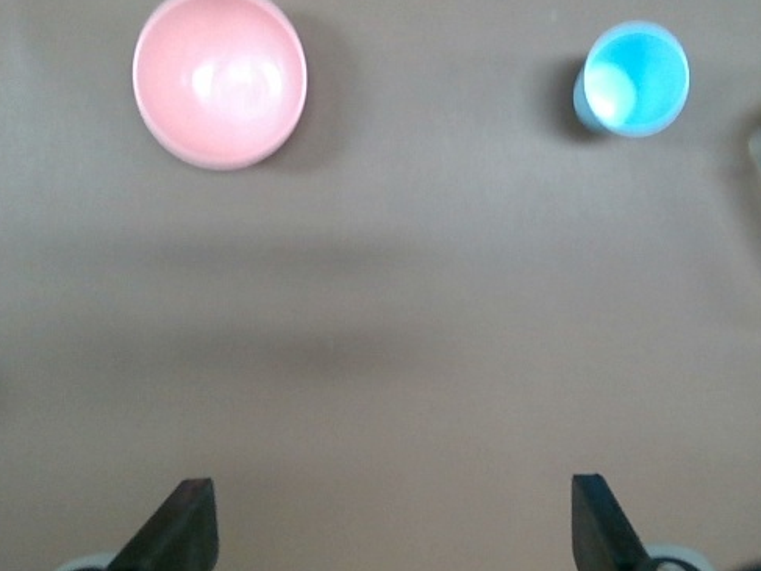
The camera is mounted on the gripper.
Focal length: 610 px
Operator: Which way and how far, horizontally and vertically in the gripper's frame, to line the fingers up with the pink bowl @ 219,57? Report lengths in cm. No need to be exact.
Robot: Left 17 centimetres and up 19 centimetres
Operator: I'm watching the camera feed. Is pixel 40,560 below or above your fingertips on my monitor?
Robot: Below
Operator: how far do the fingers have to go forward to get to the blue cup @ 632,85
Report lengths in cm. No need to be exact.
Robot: 37 centimetres
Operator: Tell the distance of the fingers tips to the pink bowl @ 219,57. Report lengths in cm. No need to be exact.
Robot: 44 centimetres
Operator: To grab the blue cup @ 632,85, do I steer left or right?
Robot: Right
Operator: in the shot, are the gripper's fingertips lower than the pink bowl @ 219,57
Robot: Yes
